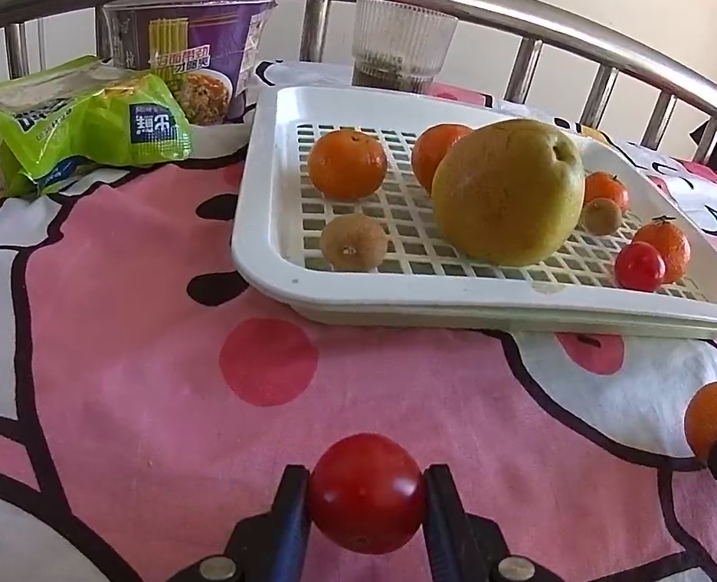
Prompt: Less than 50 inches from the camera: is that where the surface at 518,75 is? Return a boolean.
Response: true

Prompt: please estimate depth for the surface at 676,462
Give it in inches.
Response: 6.4 inches

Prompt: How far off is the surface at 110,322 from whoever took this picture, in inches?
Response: 6.7 inches

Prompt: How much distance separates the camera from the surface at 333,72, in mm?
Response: 497 millimetres

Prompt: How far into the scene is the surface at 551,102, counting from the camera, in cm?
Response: 161.7 centimetres

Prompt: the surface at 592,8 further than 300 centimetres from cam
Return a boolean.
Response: false

